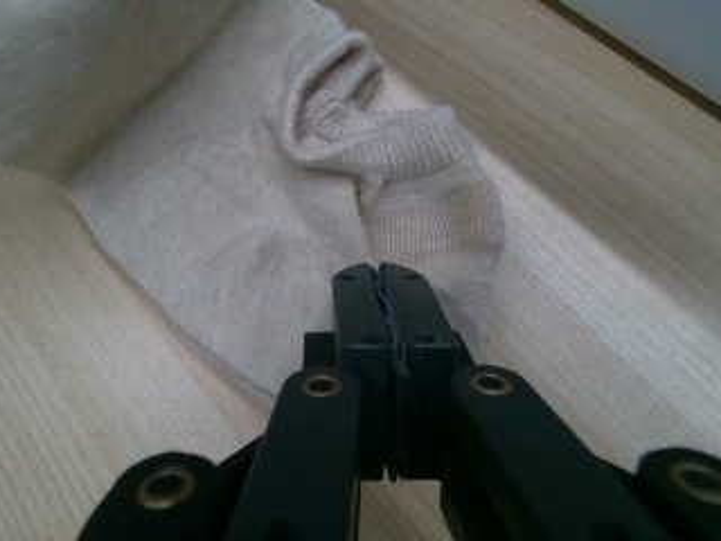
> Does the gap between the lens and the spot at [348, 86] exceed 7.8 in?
no
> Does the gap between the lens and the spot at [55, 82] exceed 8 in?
no
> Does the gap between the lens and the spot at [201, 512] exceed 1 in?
yes
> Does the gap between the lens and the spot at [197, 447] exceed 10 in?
no
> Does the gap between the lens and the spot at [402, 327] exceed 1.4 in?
yes
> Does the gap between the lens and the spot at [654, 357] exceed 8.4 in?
no
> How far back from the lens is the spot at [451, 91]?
approximately 5.3 in
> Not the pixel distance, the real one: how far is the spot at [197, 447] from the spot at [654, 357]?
approximately 4.1 in
